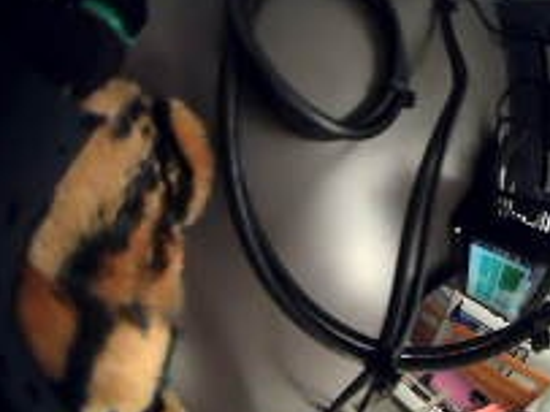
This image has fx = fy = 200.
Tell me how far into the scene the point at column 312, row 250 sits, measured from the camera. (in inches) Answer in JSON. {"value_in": 3.8}
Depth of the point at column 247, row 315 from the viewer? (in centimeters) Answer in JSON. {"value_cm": 9.8}
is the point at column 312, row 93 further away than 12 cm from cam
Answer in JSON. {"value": false}
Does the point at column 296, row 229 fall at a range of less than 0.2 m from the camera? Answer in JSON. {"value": true}
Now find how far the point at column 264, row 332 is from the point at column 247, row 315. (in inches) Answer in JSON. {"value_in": 0.7}
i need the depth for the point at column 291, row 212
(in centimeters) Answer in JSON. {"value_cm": 9.0}
